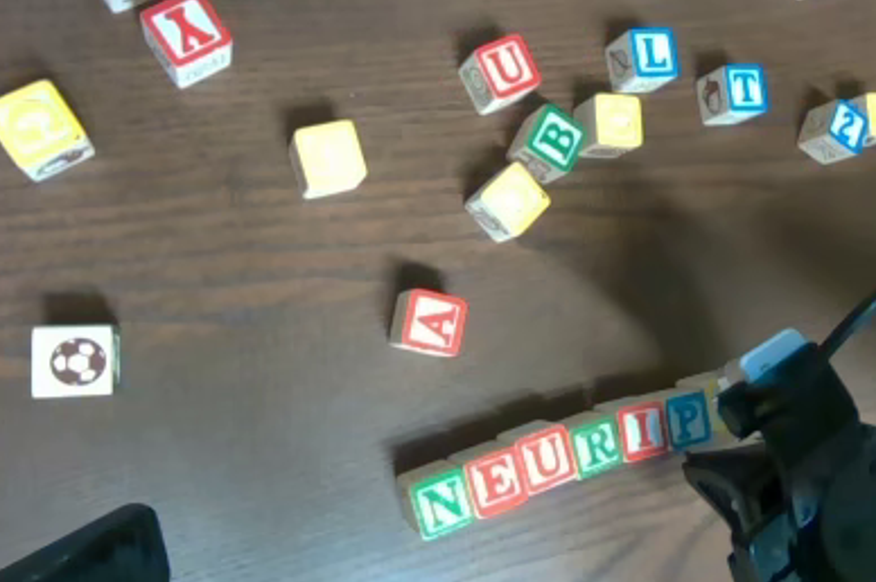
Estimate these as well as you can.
The photo places the blue-faced cube located at (642,62) at a depth of 17 in.
The camera is separated from the yellow cube located at (326,156) by 14 in.
A straight line from the yellow cube located at (326,156) to the blue-faced cube located at (642,62) would be 8 in long.
